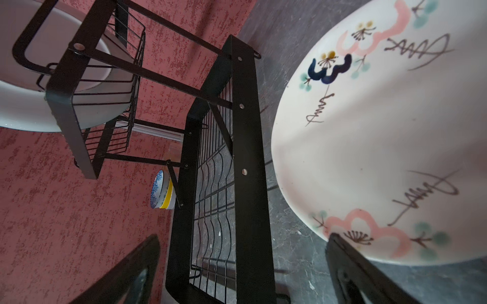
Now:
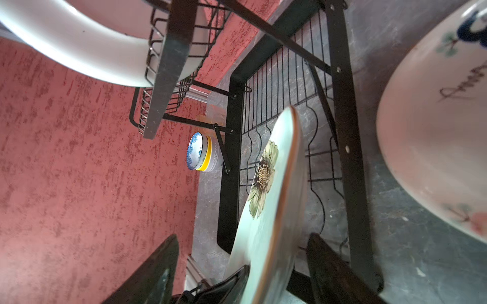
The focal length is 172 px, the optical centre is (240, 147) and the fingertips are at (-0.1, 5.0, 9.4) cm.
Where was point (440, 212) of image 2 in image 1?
[307, 221]
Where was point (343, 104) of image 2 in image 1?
[243, 134]
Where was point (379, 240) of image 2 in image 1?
[285, 258]
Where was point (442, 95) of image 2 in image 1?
[307, 120]
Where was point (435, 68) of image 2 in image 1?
[301, 100]
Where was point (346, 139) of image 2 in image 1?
[244, 163]
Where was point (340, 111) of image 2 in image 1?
[240, 141]
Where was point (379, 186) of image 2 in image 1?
[283, 203]
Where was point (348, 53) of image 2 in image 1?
[254, 92]
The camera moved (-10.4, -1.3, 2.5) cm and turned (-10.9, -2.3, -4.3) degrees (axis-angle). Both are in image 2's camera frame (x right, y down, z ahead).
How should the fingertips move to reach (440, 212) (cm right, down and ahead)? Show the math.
Match in image 1: (307, 221)
Lens distortion: small
With the camera's turn undone = (307, 221) rotated by (10.9, 2.3, 4.3) degrees = (306, 190)
Disparity in x = 306 - 440 = -134 px
Pixels from centre = 306 - 240 = 66 px
Depth = (focal length × move right - pixels from centre × move ahead) / disparity = (172 × (-10.4) - 66 × 2.5) / (-134) = (-1788.8 - 165) / (-134) = -1953.8 / (-134) = 14.6 cm
Right of the camera ≈ 17.1 cm
Down from the camera ≈ 5.2 cm
From the fingertips = (right, down, depth) - fingertips = (17.1, 5.2, 14.6) - (-0.1, 5.0, 9.4) = (17.2, 0.2, 5.2) cm
Is that point where the fingertips would close? no
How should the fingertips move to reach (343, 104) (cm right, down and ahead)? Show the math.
Match in image 1: (243, 134)
Lens distortion: small
With the camera's turn undone = (243, 134) rotated by (10.9, 2.3, 4.3) degrees = (252, 101)
Disparity in x = 252 - 343 = -91 px
Pixels from centre = 252 - 240 = 12 px
Depth = (focal length × move right - pixels from centre × move ahead) / disparity = (172 × (-10.4) - 12 × 2.5) / (-91) = (-1788.8 - 30) / (-91) = -1818.8 / (-91) = 20.0 cm
Right of the camera ≈ 12.0 cm
Down from the camera ≈ -4.8 cm
From the fingertips = (right, down, depth) - fingertips = (12.0, -4.8, 20.0) - (-0.1, 5.0, 9.4) = (12.1, -9.8, 10.6) cm
Is that point where the fingertips would close? no
